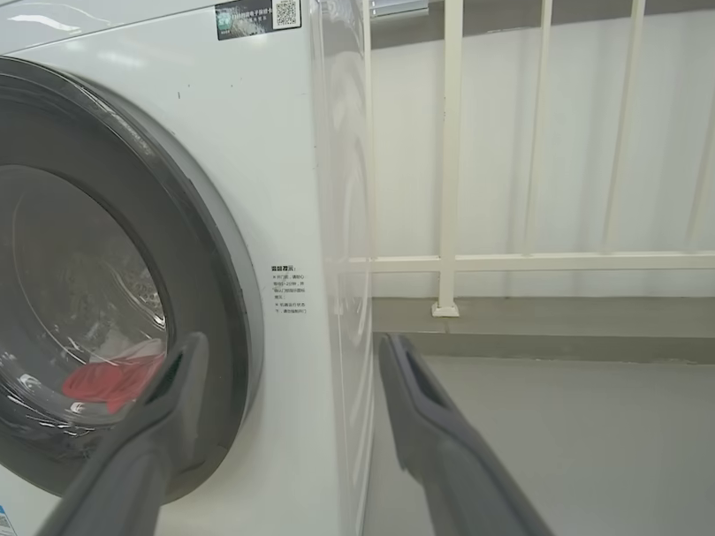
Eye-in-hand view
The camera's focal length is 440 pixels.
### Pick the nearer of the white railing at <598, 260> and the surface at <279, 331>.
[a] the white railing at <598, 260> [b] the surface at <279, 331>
b

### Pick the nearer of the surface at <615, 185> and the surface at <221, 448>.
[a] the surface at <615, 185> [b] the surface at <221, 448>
b

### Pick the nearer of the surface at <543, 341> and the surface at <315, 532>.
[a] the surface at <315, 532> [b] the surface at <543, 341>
a

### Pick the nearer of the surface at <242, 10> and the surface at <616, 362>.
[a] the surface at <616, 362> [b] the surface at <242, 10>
b

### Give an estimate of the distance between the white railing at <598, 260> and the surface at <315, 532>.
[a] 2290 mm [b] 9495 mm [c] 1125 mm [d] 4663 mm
c

